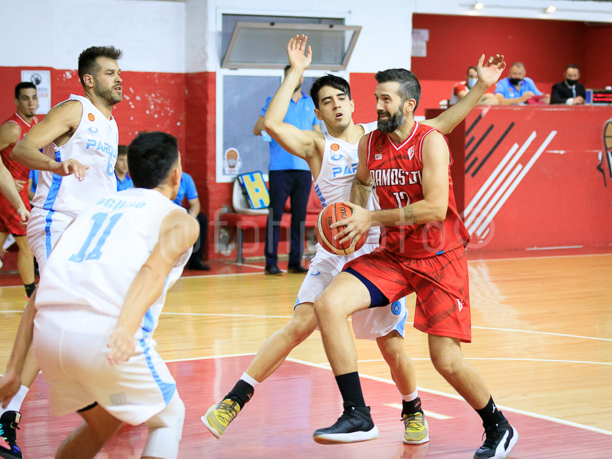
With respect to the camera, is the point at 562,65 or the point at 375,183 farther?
the point at 562,65

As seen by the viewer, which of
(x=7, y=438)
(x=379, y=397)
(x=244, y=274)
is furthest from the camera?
(x=244, y=274)

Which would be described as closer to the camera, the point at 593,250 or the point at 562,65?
the point at 593,250

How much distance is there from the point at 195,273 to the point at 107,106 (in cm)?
1030

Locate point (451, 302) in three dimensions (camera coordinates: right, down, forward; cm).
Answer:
(66, 33, 747)

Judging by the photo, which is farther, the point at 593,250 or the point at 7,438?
the point at 593,250

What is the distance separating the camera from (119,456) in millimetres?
7357

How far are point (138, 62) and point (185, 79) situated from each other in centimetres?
89

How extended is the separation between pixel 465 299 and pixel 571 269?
39.7 feet

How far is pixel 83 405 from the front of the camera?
5539 millimetres

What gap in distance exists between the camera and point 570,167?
23250mm

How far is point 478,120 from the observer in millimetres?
22028

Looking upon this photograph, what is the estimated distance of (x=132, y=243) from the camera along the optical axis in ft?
17.8

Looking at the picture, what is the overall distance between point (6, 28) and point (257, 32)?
132 inches

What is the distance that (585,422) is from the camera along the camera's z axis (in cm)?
835

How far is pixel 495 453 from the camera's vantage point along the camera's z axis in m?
7.26

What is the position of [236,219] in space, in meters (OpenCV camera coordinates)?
(-0.83, -0.12, 19.83)

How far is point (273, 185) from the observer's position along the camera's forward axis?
18.7 meters

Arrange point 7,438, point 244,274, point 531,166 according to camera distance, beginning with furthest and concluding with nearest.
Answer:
point 531,166 > point 244,274 > point 7,438

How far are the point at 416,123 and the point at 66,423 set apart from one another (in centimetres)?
231

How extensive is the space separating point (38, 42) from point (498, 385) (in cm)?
1001

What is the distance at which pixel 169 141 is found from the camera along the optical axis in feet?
18.9

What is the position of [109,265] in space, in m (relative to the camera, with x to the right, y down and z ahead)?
(-0.63, 0.12, 5.35)
